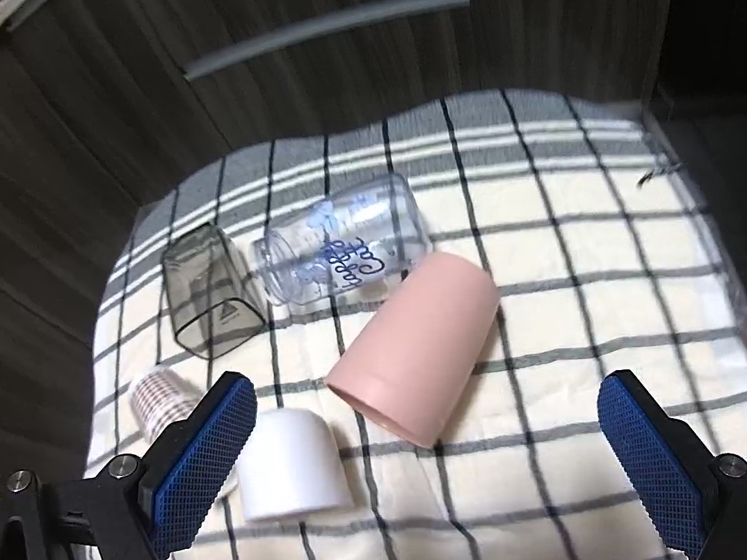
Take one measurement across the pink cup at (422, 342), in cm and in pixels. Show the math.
True size ≈ 6.5 cm
Edge pixels: (374, 314), (472, 371)
Size in pixels = sqrt((472 - 374)^2 + (371 - 314)^2) = 113 px
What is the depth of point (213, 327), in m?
0.329
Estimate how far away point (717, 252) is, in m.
0.285
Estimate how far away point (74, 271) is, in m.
0.759
